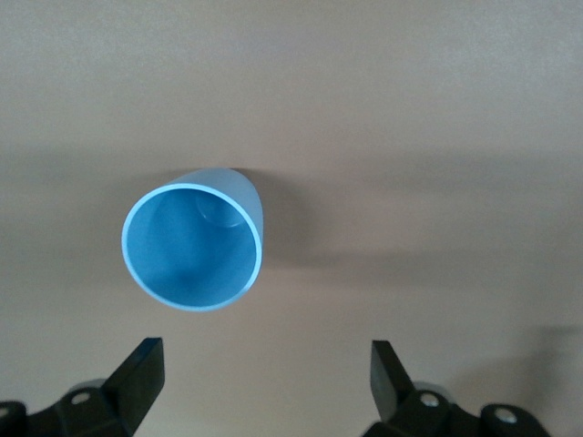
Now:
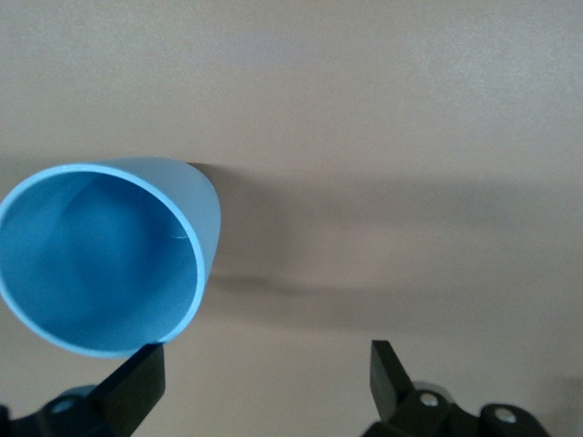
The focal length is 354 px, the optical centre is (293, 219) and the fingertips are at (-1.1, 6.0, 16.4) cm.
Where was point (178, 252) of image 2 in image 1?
[230, 238]
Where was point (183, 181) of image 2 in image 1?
[236, 185]
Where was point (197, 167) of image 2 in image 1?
[239, 171]
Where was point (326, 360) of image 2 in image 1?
[345, 311]
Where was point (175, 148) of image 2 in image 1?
[220, 157]
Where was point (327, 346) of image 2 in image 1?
[346, 299]
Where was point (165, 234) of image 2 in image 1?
[217, 225]
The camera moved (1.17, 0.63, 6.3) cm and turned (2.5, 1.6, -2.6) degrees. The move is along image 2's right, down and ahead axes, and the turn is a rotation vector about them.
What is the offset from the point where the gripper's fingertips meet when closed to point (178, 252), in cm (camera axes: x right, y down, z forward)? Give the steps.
In image 1: (230, 238)
Lens distortion: small
Without the rotation = (230, 238) rotated by (-2.5, -1.6, 2.6) degrees = (218, 251)
Parallax in x = 218 - 178 = 40 px
Pixels from centre = 218 - 293 = -75 px
Depth = (focal length · move right - pixels from centre · move ahead) / parallax = (354 · 1.17 - (-75) · 6.3) / 40 = (414.18 - (-472.5)) / 40 = 886.68 / 40 = 22.2 cm
Right of the camera = (x - centre x) · depth / focal length = (178 - 293) · 22.2 / 354 = -7.2 cm
Down from the camera = (y - centre y) · depth / focal length = (252 - 219) · 22.2 / 354 = 2.1 cm
Offset = (right, down, depth) - fingertips = (-7.2, 2.1, 22.2) - (-1.1, 6.0, 16.4) = (-6.1, -3.9, 5.8) cm
Between the fingers? no
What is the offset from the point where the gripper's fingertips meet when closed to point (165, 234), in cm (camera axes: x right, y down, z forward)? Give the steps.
In image 1: (217, 225)
Lens distortion: small
Without the rotation = (217, 225) rotated by (-2.5, -1.6, 2.6) degrees = (206, 237)
Parallax in x = 206 - 165 = 41 px
Pixels from centre = 206 - 293 = -87 px
Depth = (focal length · move right - pixels from centre · move ahead) / parallax = (354 · 1.17 - (-87) · 6.3) / 41 = (414.18 - (-548.1)) / 41 = 962.28 / 41 = 23.5 cm
Right of the camera = (x - centre x) · depth / focal length = (165 - 293) · 23.5 / 354 = -8.5 cm
Down from the camera = (y - centre y) · depth / focal length = (234 - 219) · 23.5 / 354 = 1.0 cm
Offset = (right, down, depth) - fingertips = (-8.5, 1.0, 23.5) - (-1.1, 6.0, 16.4) = (-7.4, -5.0, 7.1) cm
Between the fingers? no
